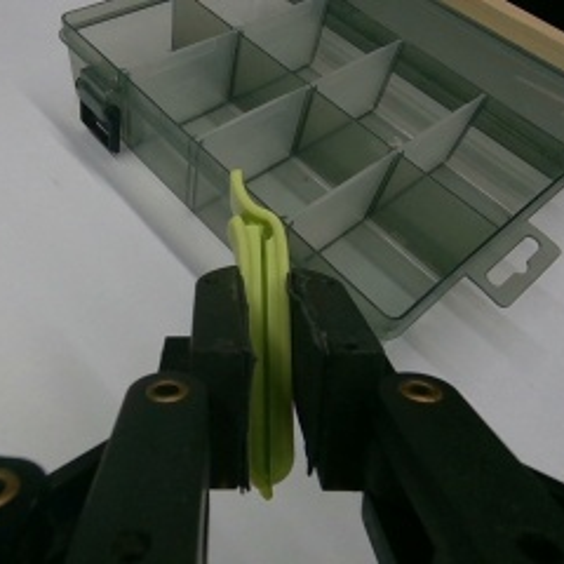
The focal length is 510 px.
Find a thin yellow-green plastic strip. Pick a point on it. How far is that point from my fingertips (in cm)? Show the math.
Where the fingertips would meet: at (262, 311), depth ≈ 11.2 cm
Thin yellow-green plastic strip: at (266, 341), depth ≈ 8.9 cm
Ahead = object depth − fingertip depth = 8.9 − 11.2 = -2.3 cm
Right of the fingertips ≈ -0.1 cm
Down from the fingertips ≈ 0.4 cm
Straight-line distance = √(ahead² + right² + down²) = √((-2.3)² + (-0.1)² + 0.4²) = 2.3 cm
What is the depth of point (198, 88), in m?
0.244
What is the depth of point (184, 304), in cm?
20.0
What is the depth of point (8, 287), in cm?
19.7
